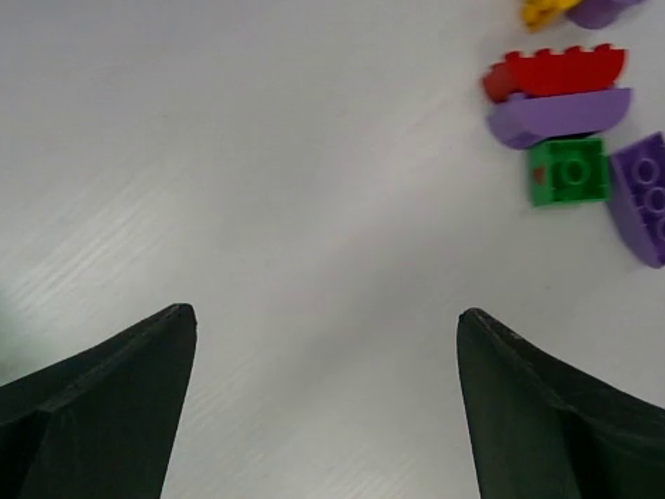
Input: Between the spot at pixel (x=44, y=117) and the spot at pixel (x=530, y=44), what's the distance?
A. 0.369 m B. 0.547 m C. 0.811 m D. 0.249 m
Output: D
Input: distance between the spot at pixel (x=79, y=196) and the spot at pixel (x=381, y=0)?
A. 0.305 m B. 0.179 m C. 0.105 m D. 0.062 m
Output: B
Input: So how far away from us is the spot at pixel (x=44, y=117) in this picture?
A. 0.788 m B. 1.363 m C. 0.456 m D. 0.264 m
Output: D
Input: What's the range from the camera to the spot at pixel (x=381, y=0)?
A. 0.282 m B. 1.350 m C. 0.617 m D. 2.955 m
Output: A
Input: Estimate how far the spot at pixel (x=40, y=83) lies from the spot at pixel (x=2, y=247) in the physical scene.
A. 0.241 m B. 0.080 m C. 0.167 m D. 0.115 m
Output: B
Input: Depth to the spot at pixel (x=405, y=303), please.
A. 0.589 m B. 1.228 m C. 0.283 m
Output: C
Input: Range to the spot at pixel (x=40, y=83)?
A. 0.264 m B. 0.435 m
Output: A
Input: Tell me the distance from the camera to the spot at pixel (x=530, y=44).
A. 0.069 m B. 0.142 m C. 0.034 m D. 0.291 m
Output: D
